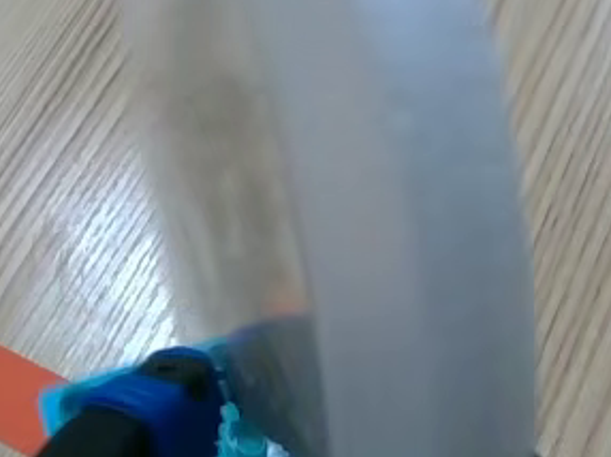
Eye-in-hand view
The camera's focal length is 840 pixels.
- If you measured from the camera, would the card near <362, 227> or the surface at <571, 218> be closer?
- The card near <362, 227>
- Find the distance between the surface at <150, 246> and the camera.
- Approx. 204mm
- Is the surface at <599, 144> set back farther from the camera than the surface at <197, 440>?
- Yes
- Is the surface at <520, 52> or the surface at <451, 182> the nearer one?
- The surface at <451, 182>
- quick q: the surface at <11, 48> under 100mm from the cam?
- No
